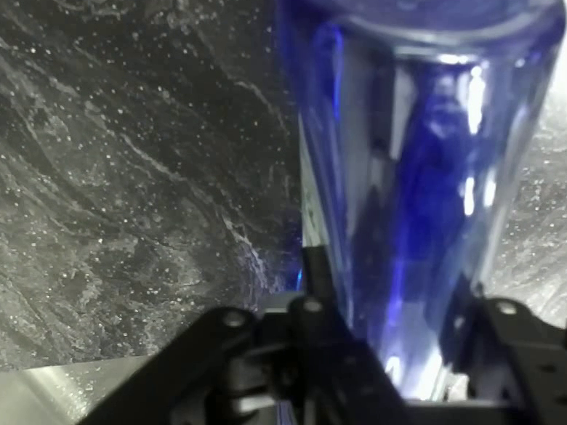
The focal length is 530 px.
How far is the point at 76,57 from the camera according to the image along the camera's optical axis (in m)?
0.202

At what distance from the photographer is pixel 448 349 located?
144 millimetres

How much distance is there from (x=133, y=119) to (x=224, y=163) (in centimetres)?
4.2

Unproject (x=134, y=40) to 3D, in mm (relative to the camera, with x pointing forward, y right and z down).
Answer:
(198, -55, -63)

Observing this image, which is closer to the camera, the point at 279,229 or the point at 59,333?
the point at 279,229

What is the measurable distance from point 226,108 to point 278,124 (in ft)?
0.072

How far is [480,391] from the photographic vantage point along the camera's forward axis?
0.126m

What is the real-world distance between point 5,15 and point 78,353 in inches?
8.05

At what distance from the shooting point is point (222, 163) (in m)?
0.232

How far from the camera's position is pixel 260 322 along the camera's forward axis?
0.126 meters

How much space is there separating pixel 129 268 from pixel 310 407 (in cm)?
18.8

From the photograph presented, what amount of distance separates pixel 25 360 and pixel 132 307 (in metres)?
0.093

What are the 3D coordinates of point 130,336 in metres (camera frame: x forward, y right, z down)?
(0.311, -0.089, 0.072)

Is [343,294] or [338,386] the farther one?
[343,294]

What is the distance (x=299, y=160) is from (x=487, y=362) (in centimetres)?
13.1

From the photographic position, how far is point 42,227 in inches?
10.15

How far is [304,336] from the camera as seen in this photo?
0.371ft

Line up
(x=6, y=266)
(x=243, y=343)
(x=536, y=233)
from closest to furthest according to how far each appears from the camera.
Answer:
(x=243, y=343) → (x=536, y=233) → (x=6, y=266)

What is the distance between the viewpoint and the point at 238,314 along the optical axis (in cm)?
11.9

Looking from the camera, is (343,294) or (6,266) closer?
(343,294)

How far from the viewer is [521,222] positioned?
0.249 meters

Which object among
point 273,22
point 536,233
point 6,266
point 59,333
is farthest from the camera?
point 59,333

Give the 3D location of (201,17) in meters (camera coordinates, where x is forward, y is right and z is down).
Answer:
(0.191, -0.029, -0.070)
